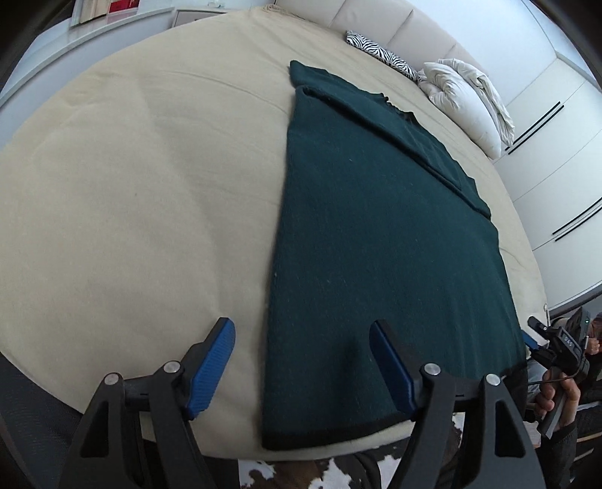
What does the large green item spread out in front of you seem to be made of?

Soft fabric

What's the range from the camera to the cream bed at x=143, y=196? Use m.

roughly 0.124m

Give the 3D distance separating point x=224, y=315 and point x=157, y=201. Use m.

roughly 0.087m

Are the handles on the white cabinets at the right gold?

No, the handles on those cabinets are black.

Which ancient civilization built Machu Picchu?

Machu Picchu was built by the Inca civilization in the 15th century.

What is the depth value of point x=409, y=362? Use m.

roughly 0.076m

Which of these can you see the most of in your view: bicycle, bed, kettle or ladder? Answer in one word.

Bed

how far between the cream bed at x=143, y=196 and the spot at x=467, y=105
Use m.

roughly 1.546m

